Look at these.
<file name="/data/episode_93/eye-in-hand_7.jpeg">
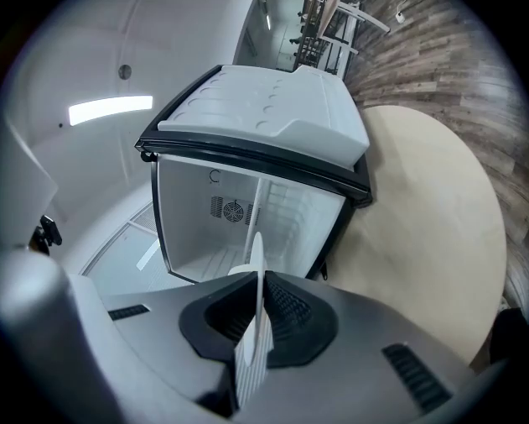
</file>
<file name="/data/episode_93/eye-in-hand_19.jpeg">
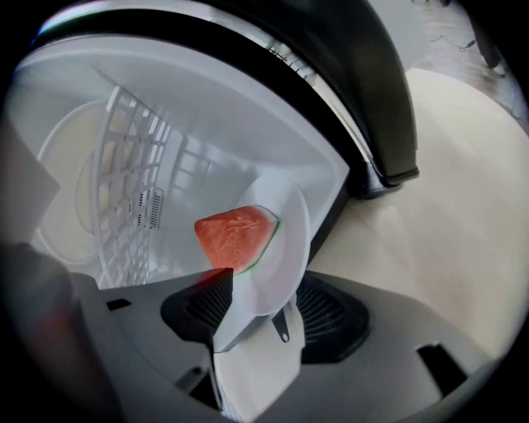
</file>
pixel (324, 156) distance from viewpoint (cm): 7.5
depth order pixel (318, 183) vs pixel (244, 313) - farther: pixel (244, 313)
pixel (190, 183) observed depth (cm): 22.7
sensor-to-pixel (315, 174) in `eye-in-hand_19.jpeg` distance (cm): 9.6
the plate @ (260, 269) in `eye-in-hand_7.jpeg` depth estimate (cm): 10.3
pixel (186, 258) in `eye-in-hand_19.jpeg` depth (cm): 28.7
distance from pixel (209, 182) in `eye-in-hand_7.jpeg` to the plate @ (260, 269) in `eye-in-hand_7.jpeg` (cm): 44.1
